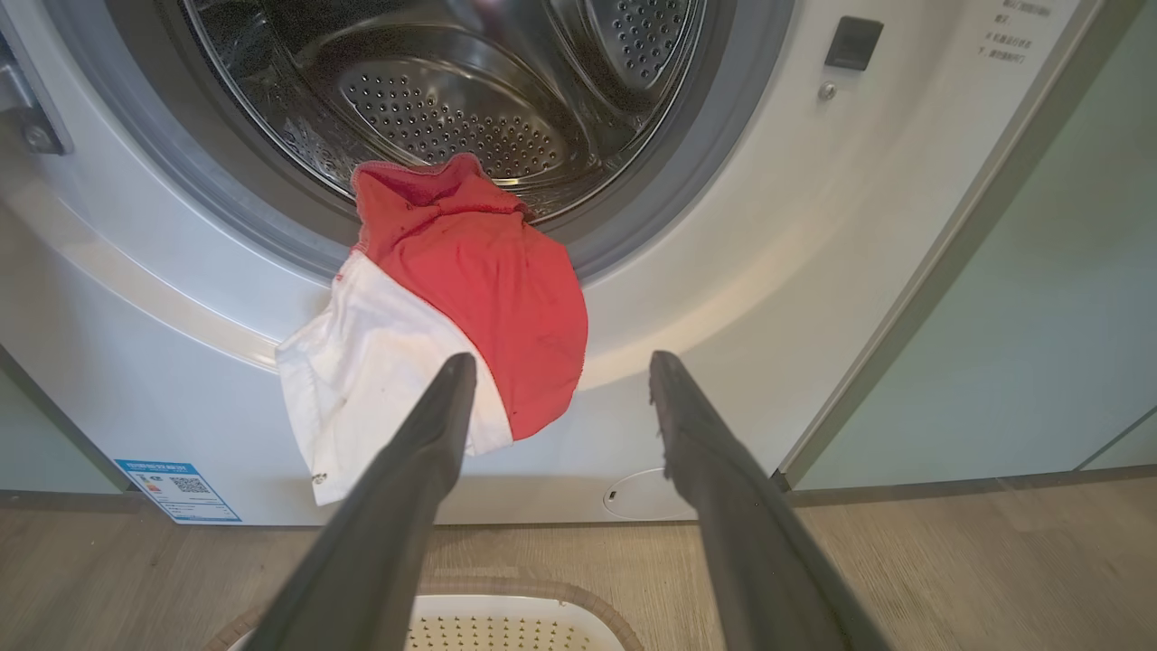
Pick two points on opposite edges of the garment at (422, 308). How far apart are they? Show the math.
True size ≈ 18.1 cm
Edge pixels: (276, 355), (568, 262)
Apparent size = √((568 - 276)² + (355 - 262)²) = 306 px
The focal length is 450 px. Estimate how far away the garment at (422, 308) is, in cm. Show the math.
Depth = focal length × true size / apparent size = 450 × 18.1 / 306 = 26.6 cm
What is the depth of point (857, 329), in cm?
30.8
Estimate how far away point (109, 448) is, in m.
0.34
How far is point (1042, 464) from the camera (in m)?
0.50
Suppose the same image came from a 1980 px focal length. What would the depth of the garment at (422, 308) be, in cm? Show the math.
Depth = focal length × true size / apparent size = 1980 × 18.1 / 306 = 117.1 cm
